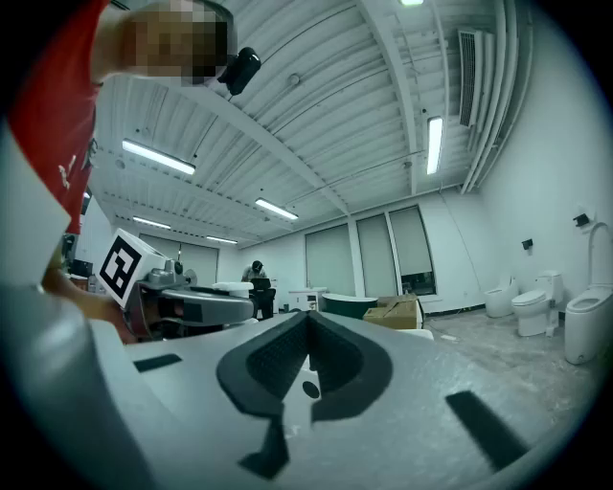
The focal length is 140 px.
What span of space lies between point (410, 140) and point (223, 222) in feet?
16.627

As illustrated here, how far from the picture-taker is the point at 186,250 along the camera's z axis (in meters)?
4.514

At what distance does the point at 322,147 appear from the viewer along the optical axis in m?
1.992

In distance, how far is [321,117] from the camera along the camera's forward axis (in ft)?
4.900

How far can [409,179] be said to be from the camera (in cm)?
255.6

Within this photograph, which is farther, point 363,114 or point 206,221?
point 206,221

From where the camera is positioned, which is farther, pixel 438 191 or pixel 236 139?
pixel 438 191

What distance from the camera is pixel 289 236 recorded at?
4.940 meters

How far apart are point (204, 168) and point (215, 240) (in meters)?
3.820

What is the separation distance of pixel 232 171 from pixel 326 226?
2876 millimetres

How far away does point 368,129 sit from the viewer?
64.66 inches

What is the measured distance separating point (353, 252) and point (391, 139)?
2626 mm

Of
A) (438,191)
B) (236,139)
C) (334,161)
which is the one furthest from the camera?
(438,191)

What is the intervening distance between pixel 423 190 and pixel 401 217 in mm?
829

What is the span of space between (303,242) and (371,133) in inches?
136.05

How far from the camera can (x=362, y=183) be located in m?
2.850

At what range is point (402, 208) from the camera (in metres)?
3.178

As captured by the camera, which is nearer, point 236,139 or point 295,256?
point 236,139

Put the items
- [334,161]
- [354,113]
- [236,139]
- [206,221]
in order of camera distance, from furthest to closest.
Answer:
[206,221] → [334,161] → [236,139] → [354,113]

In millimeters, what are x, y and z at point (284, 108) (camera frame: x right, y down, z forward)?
(-268, -1599, 1354)

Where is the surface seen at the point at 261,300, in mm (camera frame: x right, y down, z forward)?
(-772, 964, 2254)

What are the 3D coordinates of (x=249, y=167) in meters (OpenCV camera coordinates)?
(-1.006, -1.309, 2.253)

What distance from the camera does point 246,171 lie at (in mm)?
2352
